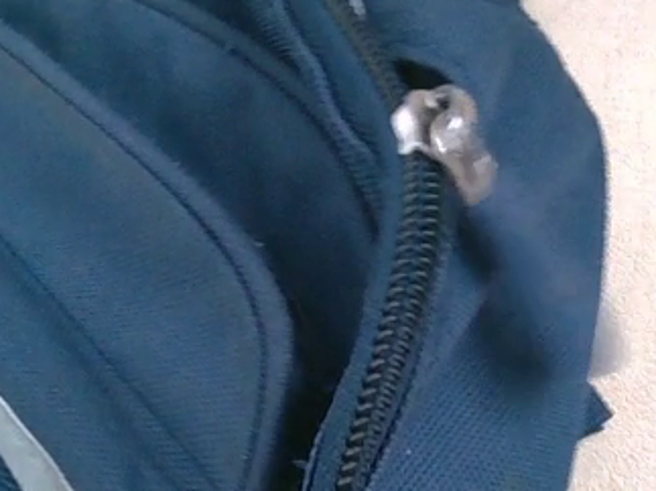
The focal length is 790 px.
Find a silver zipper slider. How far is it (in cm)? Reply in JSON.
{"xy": [435, 122], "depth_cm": 9.7}
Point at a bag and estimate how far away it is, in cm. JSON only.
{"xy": [139, 214], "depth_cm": 13.3}
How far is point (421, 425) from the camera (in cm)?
11.3
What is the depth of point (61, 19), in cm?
18.3
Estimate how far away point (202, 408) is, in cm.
12.0
